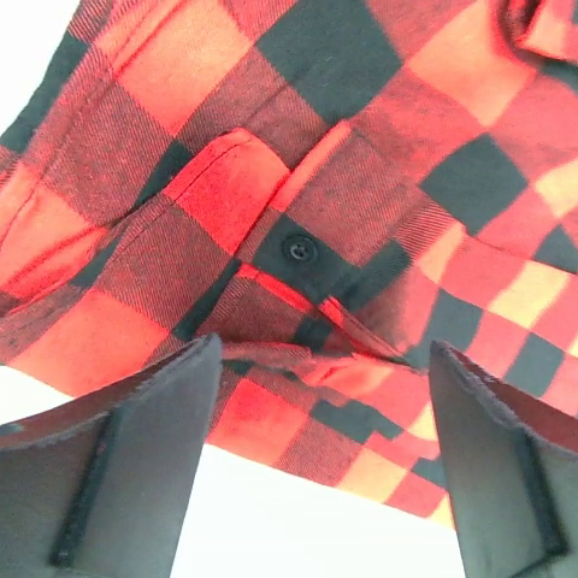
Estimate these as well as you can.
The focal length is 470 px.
**Question:** Should the gripper move to the right or to the left in order to pull away from the dark button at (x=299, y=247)?
**Answer:** right

**Question:** what move in the camera's directions, left/right, up/down and forward/back, gets the dark button at (x=299, y=247) to where the plaid shirt at (x=336, y=186) is? [metres]
**Answer:** right: 0.014m; up: 0.022m; back: 0.005m

